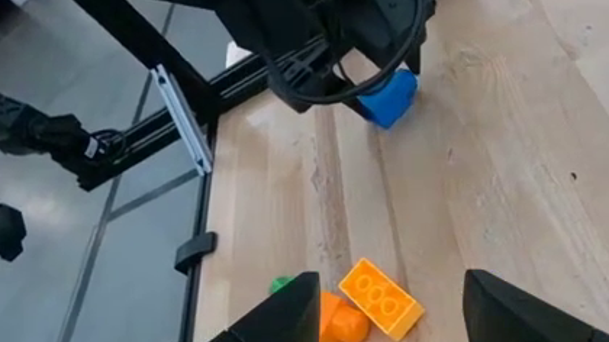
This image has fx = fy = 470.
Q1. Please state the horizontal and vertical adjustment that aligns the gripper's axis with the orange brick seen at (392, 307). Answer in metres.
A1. 0.025 m right, 0.136 m down

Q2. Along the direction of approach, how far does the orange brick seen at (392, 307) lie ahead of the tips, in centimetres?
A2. 20.5 cm

